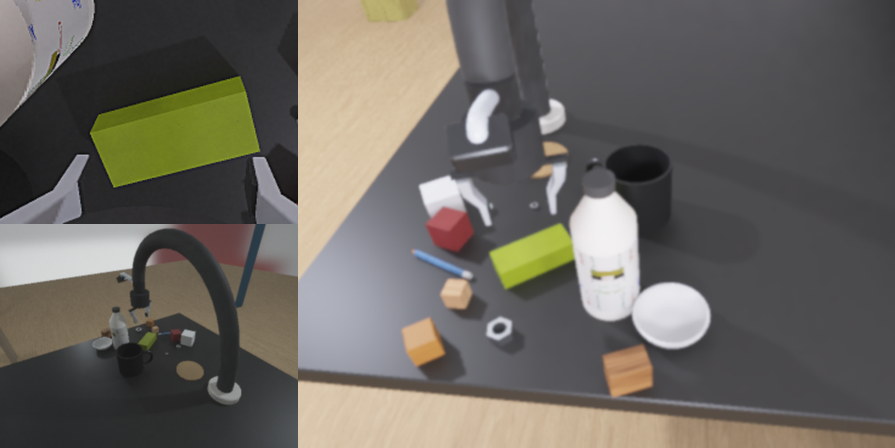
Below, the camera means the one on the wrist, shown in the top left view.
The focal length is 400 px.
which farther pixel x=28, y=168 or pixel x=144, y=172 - Pixel x=28, y=168
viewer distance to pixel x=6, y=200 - 26.8cm
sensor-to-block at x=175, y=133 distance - 24.4cm
